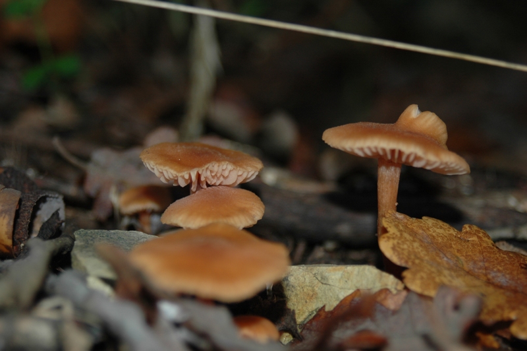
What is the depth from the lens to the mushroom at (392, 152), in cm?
46.0
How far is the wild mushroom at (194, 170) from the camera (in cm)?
46.8
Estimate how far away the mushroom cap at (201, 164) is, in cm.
46.8
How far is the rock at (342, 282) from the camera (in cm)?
45.7
